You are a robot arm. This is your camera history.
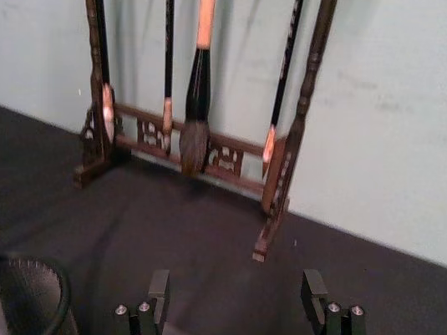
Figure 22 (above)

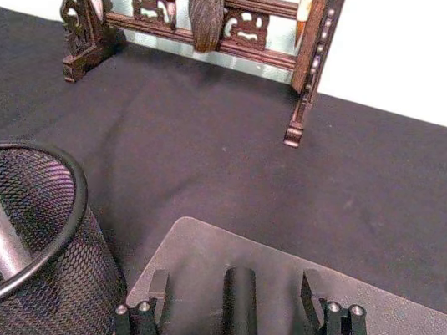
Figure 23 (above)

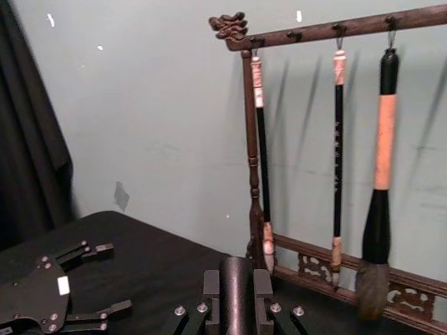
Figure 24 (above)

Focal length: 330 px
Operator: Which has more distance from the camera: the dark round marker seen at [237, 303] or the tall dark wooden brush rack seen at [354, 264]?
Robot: The tall dark wooden brush rack.
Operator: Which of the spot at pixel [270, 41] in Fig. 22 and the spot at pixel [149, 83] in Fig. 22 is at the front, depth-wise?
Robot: The spot at pixel [270, 41] in Fig. 22.
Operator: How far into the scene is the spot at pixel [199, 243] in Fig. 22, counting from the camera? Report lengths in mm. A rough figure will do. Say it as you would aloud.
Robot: Three hundred sixty-three millimetres.
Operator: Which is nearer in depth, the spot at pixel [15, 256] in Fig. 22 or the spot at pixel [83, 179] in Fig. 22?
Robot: The spot at pixel [15, 256] in Fig. 22.
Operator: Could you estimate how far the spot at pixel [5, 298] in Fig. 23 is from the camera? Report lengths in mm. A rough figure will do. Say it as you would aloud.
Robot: One hundred eleven millimetres.
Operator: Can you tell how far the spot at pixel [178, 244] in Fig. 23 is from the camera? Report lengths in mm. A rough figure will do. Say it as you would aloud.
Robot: Two hundred thirty-two millimetres.
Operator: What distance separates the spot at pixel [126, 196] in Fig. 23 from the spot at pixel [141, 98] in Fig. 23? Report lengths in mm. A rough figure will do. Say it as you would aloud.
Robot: One hundred thirty-two millimetres.
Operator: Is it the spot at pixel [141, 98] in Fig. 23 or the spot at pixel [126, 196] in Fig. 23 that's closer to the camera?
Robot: The spot at pixel [126, 196] in Fig. 23.
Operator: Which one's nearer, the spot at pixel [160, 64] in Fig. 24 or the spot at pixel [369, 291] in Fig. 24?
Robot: The spot at pixel [369, 291] in Fig. 24.
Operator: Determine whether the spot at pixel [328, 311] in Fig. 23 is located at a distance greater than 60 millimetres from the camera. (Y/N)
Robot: Y.
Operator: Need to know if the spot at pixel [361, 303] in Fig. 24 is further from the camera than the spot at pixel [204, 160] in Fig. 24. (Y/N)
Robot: N.
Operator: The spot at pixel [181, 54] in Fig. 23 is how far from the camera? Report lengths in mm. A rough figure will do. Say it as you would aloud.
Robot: Four hundred fourteen millimetres.
